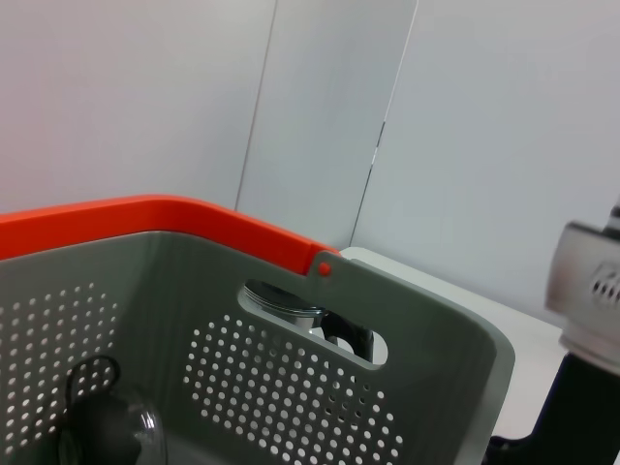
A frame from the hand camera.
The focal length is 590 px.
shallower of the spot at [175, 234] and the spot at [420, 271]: spot at [175, 234]
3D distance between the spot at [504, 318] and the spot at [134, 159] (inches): 23.6
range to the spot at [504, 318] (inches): 33.8
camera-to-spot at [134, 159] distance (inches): 18.7
